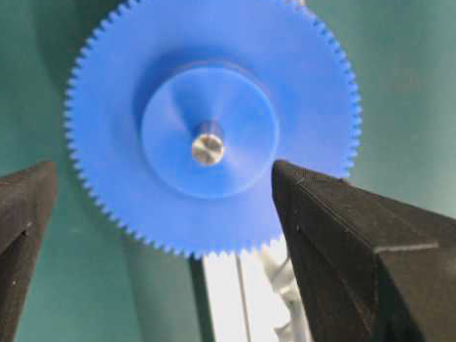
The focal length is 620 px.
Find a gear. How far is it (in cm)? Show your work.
Position in the image: (241, 122)
Endpoints: (103, 207), (315, 16)
Span in the image = sqrt((315 - 103)^2 + (207 - 16)^2) = 285 px
Physical span ≈ 12.9 cm
Depth = focal length * physical span / span in the image = 620 * 12.9 / 285 = 28.1 cm
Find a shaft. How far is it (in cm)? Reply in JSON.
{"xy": [208, 148], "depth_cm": 25.3}
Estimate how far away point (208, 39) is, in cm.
26.0
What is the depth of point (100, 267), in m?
0.362
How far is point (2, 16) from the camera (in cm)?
32.4
